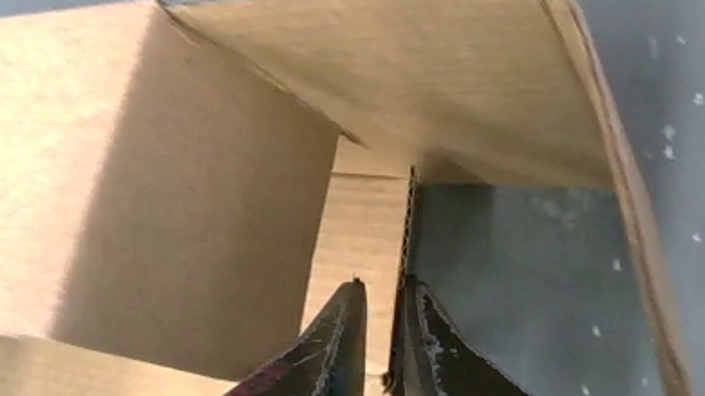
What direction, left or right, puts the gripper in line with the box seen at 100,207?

Left, I think.

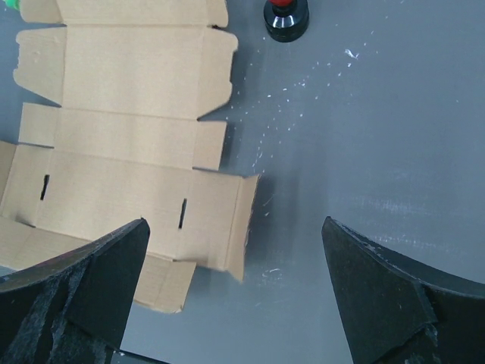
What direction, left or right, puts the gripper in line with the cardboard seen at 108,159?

Left, I think.

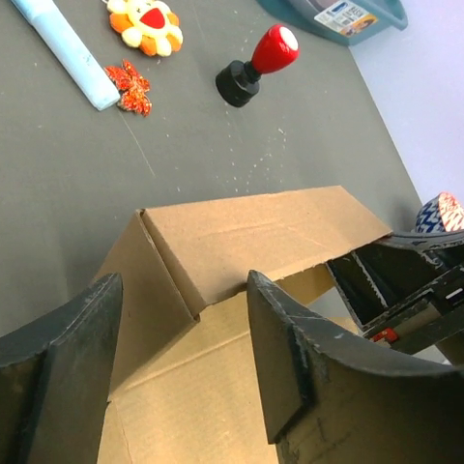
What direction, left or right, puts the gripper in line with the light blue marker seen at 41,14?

Left, I think.

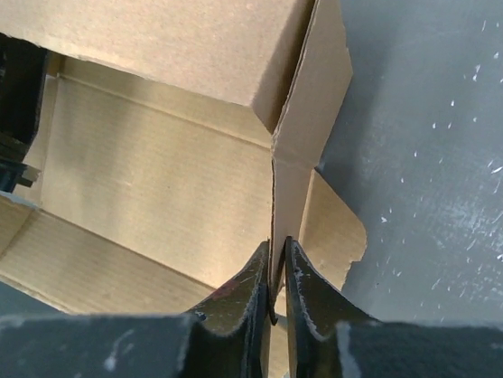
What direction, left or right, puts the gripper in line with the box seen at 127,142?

Left, I think.

